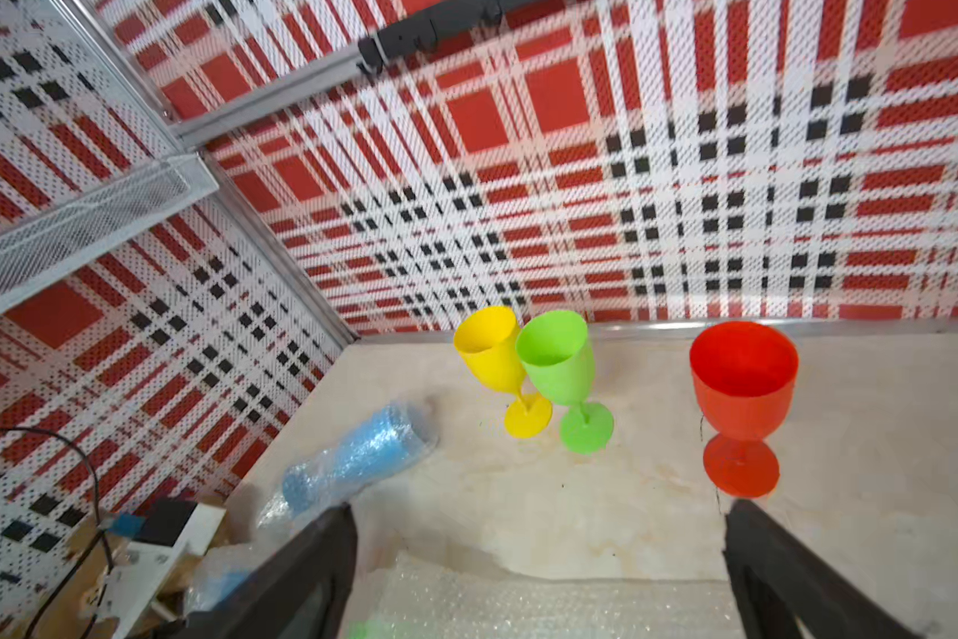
the bubble wrap sheet seen at column 445, row 616 gripper-relative location - 3.9 inches to the left, 14.3 inches down, 6.7 inches forward
the green goblet seen at column 551, row 344 lateral displacement - 0.7 inches to the right
tool tip to the red goblet seen at column 744, row 360 - 12.7 inches
